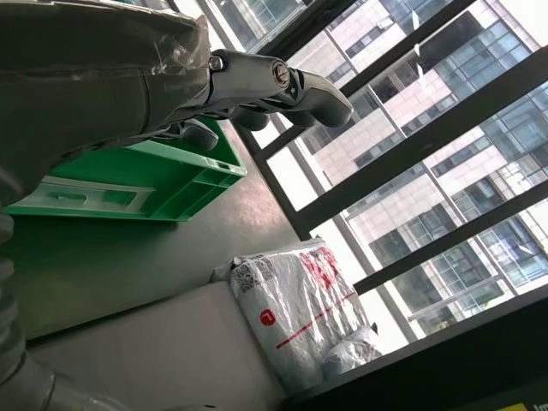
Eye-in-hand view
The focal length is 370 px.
1. Checking: how far is the spot at pixel (371, 232) from my camera right now?
[a] 1.5 m
[b] 2.8 m
b
2. Give me the depth of the spot at pixel (389, 323).
[a] 4.8 m
[b] 8.6 m
[c] 2.7 m
[d] 15.4 m
c
3. Estimate the true distance between the spot at pixel (371, 232) and the spot at pixel (389, 61).
[a] 1.2 m
[b] 0.6 m
a
